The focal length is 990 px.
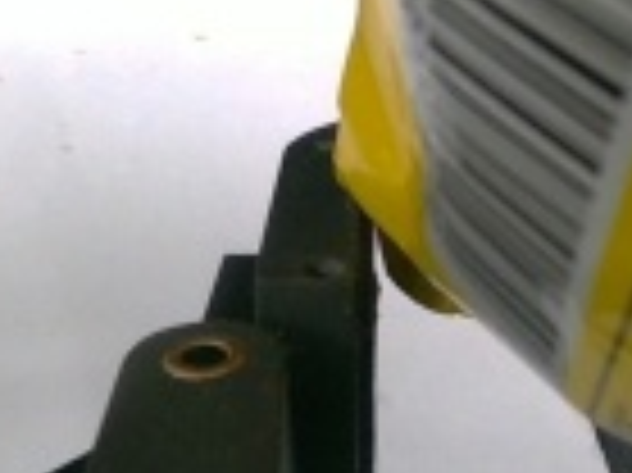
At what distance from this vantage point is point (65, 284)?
0.26 metres

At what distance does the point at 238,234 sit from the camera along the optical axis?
0.25 metres

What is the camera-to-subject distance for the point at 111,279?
0.832 ft

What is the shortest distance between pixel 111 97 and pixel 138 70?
0.01 meters

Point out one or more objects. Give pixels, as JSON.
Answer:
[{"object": "white barcode label", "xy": [525, 38]}]

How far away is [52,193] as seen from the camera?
0.906ft

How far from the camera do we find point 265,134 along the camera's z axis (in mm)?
271

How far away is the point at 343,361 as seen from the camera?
0.08m

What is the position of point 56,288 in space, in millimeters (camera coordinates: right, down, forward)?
(-64, 13, 256)

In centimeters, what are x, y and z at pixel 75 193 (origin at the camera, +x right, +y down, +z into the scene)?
(-6.5, -1.2, 27.4)

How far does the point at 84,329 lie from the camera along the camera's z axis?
0.810ft

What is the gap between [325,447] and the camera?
85 mm
